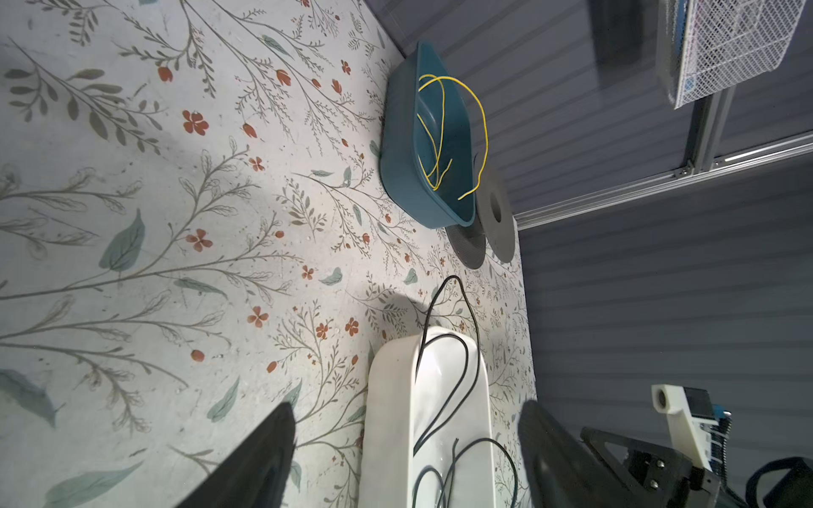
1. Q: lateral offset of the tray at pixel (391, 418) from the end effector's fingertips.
1.1 cm to the left
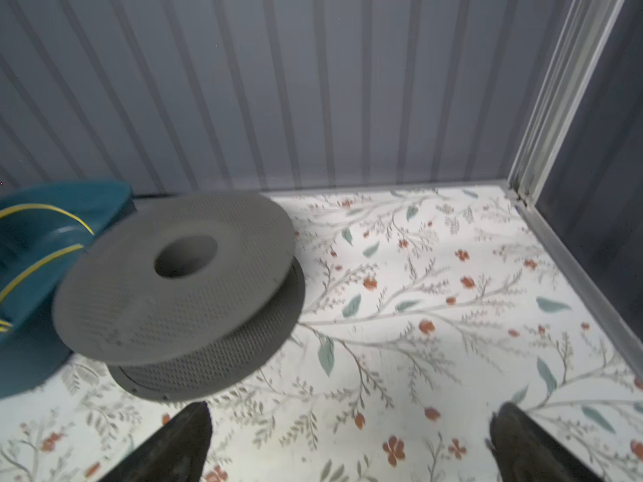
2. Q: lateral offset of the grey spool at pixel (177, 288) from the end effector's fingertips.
14.3 cm to the left
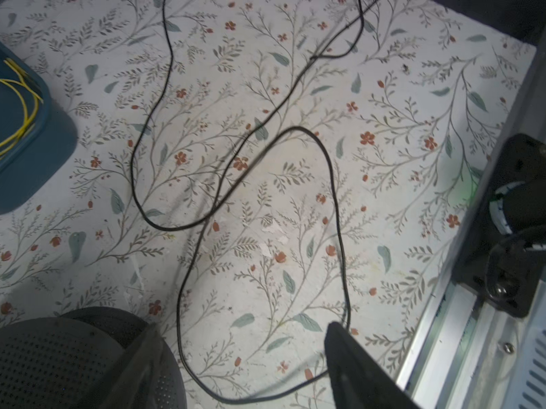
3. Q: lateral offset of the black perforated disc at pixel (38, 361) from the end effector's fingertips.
15.3 cm to the left
